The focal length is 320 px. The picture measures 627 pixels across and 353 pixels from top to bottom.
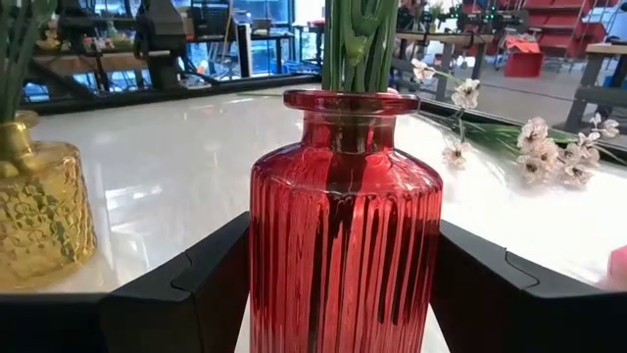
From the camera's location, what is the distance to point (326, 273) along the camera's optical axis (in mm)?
77

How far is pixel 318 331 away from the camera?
3.15 inches

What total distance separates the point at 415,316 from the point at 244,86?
0.71 meters

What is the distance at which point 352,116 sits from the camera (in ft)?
0.27

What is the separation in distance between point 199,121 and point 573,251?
506mm

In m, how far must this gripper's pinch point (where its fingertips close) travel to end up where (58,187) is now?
0.19

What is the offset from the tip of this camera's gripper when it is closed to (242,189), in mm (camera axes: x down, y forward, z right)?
(-3, 214, -82)

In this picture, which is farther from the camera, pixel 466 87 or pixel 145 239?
pixel 466 87

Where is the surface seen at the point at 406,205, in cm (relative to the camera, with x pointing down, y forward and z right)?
(0.7, 7.7, 2.2)

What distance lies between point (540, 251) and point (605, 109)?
3092mm

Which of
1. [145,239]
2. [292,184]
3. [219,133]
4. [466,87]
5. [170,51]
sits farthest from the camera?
[170,51]

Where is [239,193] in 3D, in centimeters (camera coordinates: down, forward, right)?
(1.9, 31.7, -7.3)

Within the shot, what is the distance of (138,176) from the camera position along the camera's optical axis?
1.134ft

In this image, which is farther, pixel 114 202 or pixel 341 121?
pixel 114 202

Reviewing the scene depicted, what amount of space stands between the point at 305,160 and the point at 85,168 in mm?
383

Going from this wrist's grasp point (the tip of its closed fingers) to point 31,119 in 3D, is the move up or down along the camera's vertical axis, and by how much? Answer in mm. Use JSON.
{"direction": "up", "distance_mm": 53}

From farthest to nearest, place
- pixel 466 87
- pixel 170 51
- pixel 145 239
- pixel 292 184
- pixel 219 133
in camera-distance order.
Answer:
1. pixel 170 51
2. pixel 219 133
3. pixel 466 87
4. pixel 145 239
5. pixel 292 184

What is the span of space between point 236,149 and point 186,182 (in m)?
0.10

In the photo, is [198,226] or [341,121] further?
[198,226]

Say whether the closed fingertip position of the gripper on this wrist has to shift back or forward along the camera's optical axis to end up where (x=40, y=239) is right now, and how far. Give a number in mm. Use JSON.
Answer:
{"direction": "forward", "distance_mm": 83}

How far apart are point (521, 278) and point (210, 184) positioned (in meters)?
0.31

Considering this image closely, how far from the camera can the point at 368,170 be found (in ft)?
0.26

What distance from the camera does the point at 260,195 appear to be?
87 mm

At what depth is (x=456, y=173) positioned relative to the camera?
358 mm

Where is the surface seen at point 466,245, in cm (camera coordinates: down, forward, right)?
(1.8, 8.0, 3.9)

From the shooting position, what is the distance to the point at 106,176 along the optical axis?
1.141ft

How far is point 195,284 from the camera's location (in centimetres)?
6.0
